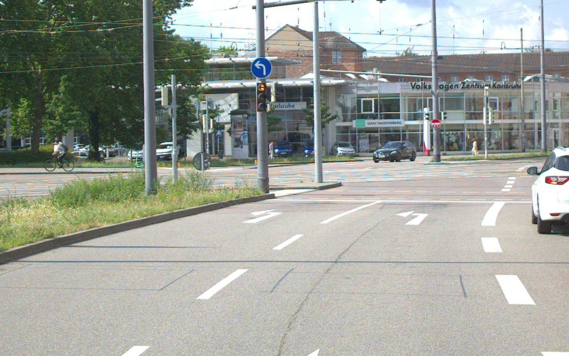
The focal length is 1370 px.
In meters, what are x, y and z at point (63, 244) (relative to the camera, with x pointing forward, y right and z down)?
(18.84, -3.03, 0.91)

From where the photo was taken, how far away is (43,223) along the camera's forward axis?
2203cm

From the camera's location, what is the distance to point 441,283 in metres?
14.6

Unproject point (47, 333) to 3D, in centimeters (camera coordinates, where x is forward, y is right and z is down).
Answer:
(1072, -186, 120)

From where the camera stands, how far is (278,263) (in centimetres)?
1666

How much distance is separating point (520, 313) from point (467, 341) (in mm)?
1792

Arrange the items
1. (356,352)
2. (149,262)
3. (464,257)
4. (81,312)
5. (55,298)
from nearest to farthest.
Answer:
1. (356,352)
2. (81,312)
3. (55,298)
4. (149,262)
5. (464,257)

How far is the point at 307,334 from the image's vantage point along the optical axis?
10860mm

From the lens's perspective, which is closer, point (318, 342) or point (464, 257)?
point (318, 342)

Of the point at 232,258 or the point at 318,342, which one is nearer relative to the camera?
the point at 318,342

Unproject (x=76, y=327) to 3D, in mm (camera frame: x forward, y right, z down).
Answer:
(11067, -1679, 1194)

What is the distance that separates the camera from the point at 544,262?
17.3 metres

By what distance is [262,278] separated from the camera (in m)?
14.9

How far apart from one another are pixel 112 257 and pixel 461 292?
204 inches

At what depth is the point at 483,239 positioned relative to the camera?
68.5 ft

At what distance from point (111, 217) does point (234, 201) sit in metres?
8.13

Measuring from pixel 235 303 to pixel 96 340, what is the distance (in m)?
2.49

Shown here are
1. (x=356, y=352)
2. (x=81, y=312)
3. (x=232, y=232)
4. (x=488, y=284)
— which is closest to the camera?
(x=356, y=352)

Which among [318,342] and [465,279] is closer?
[318,342]

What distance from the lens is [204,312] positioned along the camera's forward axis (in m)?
12.1

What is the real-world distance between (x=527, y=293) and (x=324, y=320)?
9.79ft

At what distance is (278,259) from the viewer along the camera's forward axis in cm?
1723

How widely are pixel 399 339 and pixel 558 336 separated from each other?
1.26m
